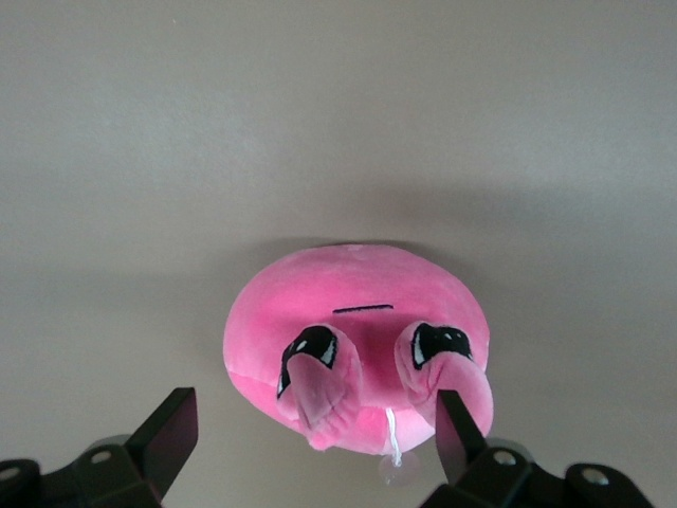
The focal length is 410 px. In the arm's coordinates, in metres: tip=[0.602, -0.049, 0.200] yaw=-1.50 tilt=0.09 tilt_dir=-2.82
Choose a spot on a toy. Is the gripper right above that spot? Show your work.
Toy: pixel (346, 338)
Where the gripper would land: (317, 400)
Gap right in the picture ~ 0.014 m
Gap up in the picture ~ 0.016 m
Picture right, in the arm's axes = (cos(yaw), sin(yaw)) = (cos(-1.50), sin(-1.50)) = (0.071, -0.997)
Picture up, in the arm's axes = (-sin(yaw), cos(yaw)) = (0.997, 0.071)
Move = gap right * picture right + gap up * picture up = 0.014 * (0.071, -0.997) + 0.016 * (0.997, 0.071) = (0.017, -0.013) m
New position = tip + move = (0.602, -0.049) + (0.017, -0.013) = (0.619, -0.062) m
Distance to move = sqrt(0.017**2 + (-0.013)**2) = 0.021 m
Lined up (within 0.02 m)? 0.021 >= 0.02, so no
